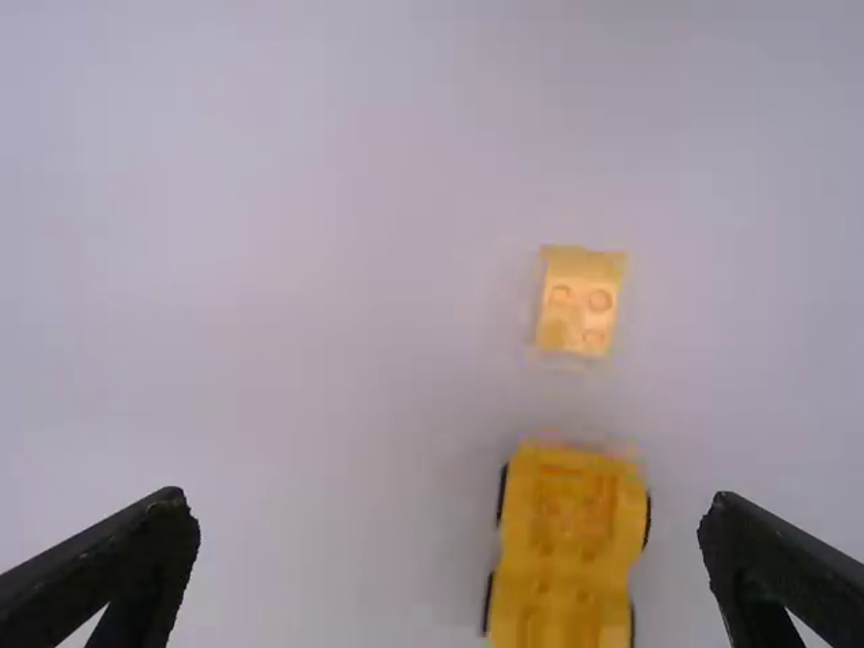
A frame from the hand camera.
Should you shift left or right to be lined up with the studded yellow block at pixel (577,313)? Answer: Going by the photo, right.
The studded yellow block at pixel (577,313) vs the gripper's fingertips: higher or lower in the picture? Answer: In the picture, the studded yellow block at pixel (577,313) appears higher than the gripper's fingertips.
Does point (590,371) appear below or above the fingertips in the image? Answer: In the image, point (590,371) is above the fingertips.
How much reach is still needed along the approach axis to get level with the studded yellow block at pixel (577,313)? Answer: The studded yellow block at pixel (577,313): 5.0 inches.
